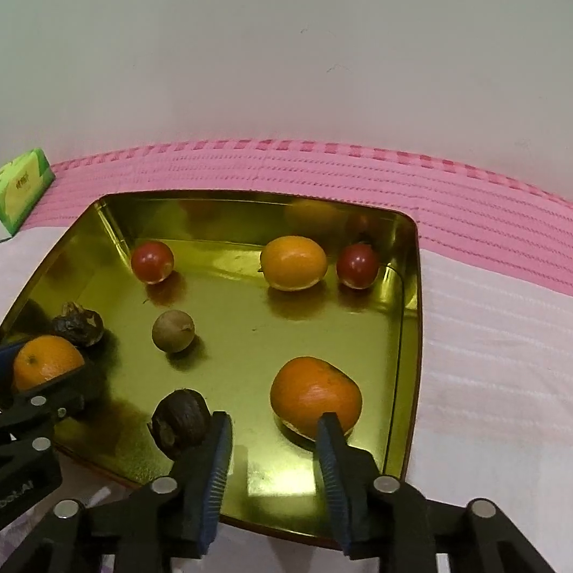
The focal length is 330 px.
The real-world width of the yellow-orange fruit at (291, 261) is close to 3.9cm.
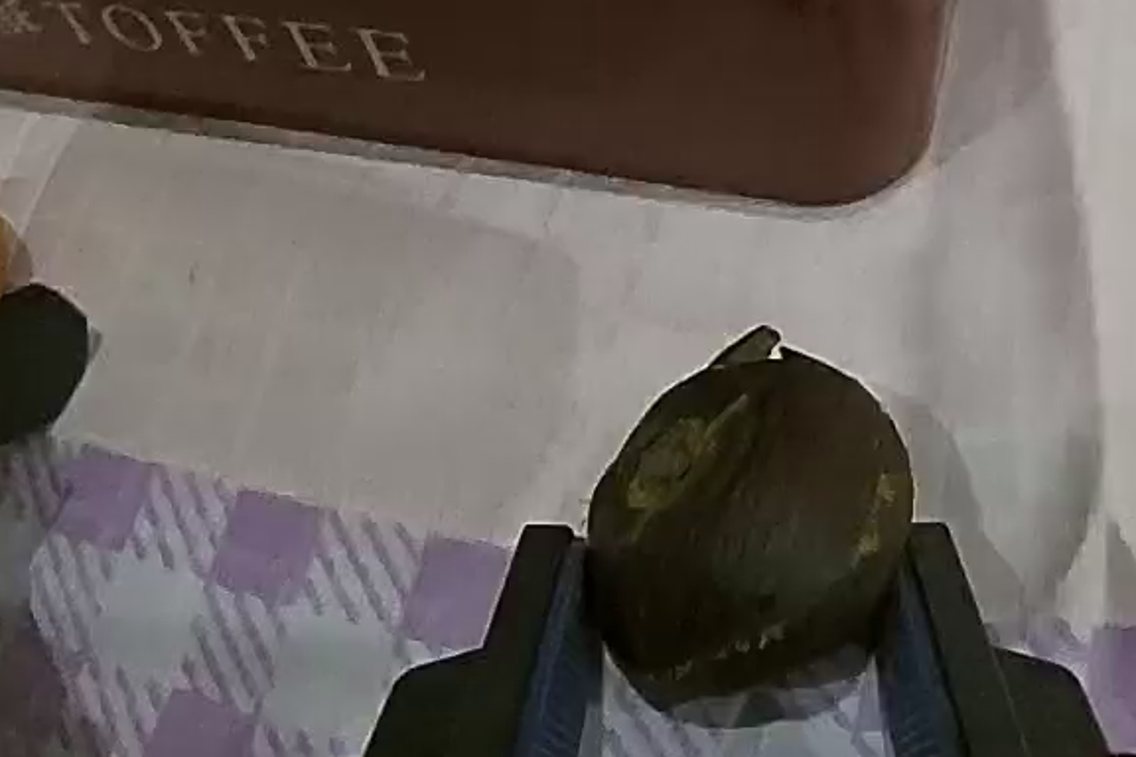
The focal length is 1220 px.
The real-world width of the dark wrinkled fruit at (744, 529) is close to 3.4cm.
